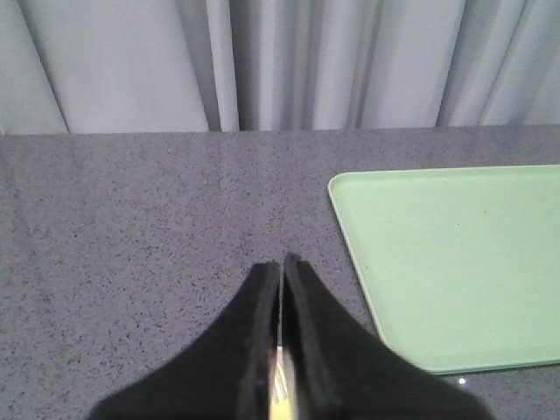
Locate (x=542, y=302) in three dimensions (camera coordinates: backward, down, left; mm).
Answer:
(-378, 98, -228)

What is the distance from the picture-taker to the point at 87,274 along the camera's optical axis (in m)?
0.399

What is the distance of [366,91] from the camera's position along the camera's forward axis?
0.649 m

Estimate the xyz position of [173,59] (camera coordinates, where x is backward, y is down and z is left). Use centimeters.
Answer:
(-56.4, -17.1, 14.0)

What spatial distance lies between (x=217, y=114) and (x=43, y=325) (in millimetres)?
375

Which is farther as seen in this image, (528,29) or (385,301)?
(528,29)

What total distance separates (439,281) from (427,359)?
0.283 ft

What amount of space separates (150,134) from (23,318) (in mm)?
322

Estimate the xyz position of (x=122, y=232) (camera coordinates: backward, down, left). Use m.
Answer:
(-0.447, 0.043, 0.165)

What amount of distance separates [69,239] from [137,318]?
13.4cm

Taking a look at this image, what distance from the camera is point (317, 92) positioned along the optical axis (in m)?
0.633

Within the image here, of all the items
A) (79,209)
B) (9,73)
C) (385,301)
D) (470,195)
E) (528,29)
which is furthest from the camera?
(528,29)

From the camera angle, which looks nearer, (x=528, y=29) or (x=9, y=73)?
(x=9, y=73)

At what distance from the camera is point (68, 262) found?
410mm

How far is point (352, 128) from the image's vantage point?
0.679m

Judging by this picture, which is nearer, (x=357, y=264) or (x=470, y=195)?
(x=357, y=264)

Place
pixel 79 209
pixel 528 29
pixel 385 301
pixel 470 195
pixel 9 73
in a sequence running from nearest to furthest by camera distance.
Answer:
1. pixel 385 301
2. pixel 79 209
3. pixel 470 195
4. pixel 9 73
5. pixel 528 29

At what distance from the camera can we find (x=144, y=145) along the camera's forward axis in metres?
0.592

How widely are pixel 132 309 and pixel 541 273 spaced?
373mm

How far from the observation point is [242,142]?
0.609 meters

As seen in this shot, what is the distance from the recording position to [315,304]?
9.3 cm

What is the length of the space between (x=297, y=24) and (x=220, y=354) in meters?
0.565

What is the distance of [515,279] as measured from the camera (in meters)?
0.400
